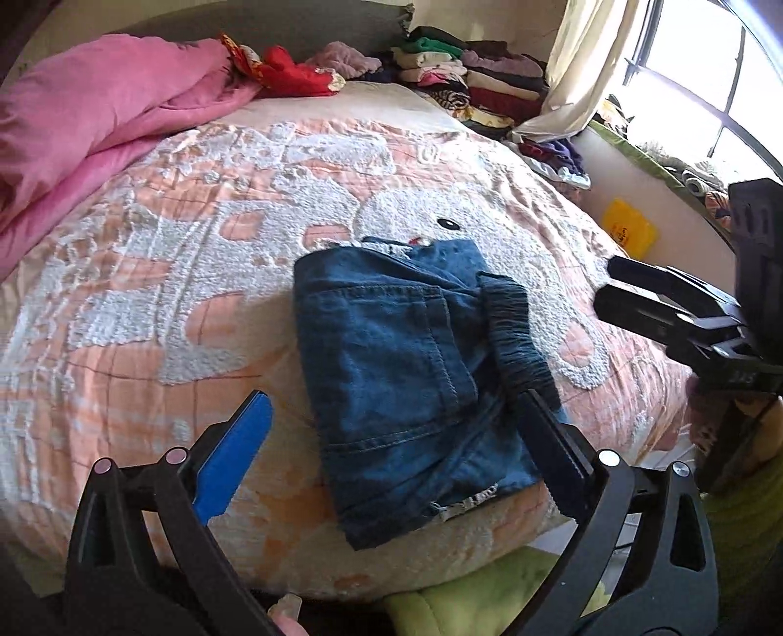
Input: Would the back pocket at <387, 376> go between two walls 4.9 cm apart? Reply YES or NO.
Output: NO
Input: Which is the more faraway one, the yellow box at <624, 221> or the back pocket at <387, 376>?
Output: the yellow box
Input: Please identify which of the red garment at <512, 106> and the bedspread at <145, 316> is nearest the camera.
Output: the bedspread
